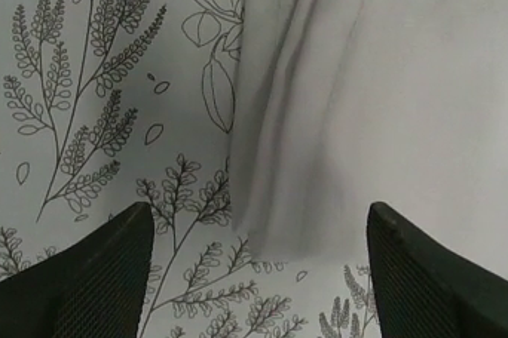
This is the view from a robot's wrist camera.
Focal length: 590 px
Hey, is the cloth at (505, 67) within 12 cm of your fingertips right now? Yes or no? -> yes
